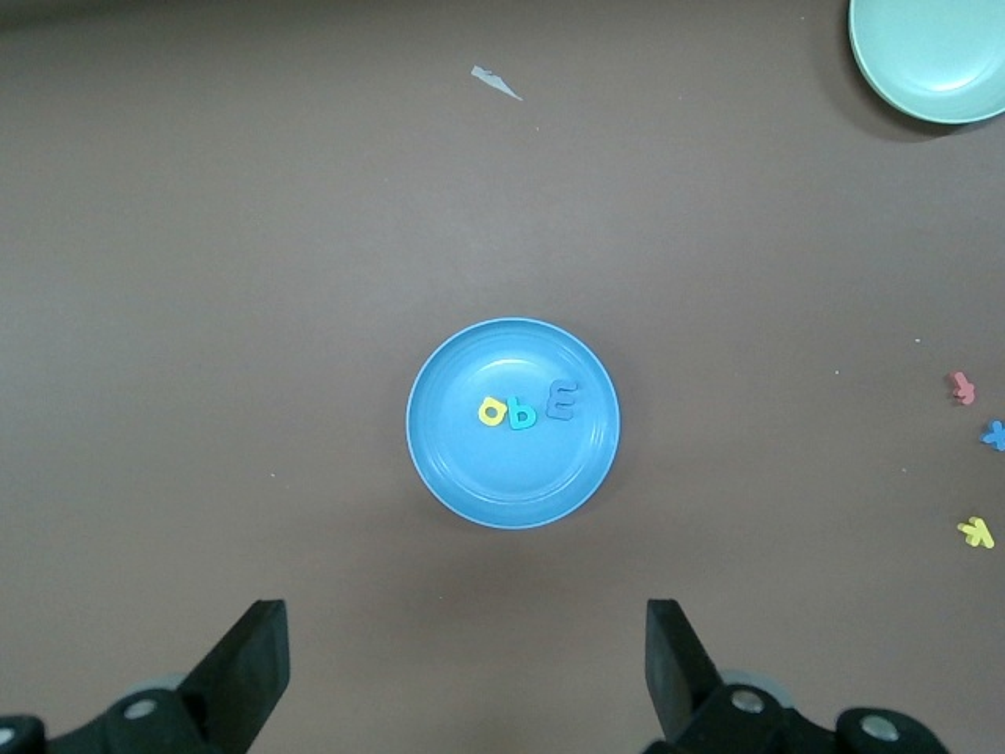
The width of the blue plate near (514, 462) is 19.6 centimeters.
